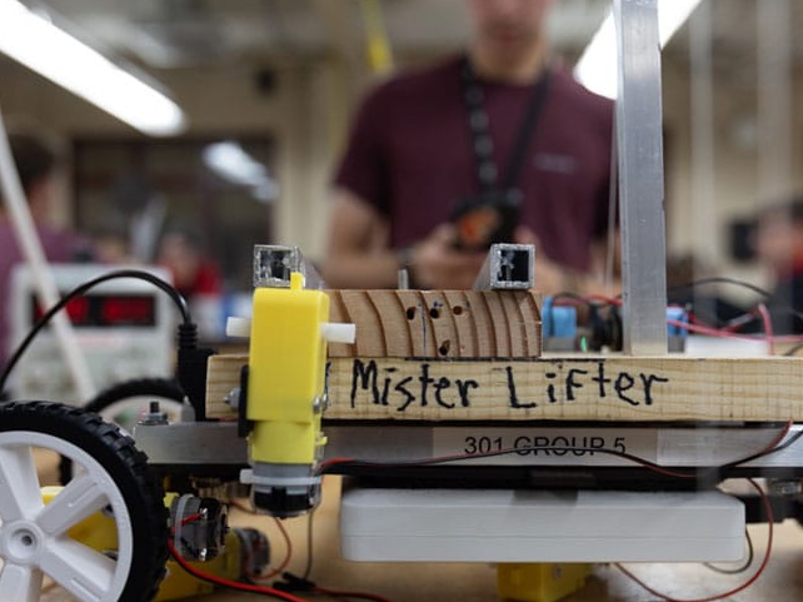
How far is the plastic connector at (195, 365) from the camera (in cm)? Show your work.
Endpoints: (195, 325), (192, 409)
True size ≈ 5.0 cm
Apparent size = √((195 - 192)² + (409 - 325)²) = 84 px
Focal length ≈ 820 px
Depth = focal length · true size / apparent size = 820 · 5.0 / 84 = 48.8 cm
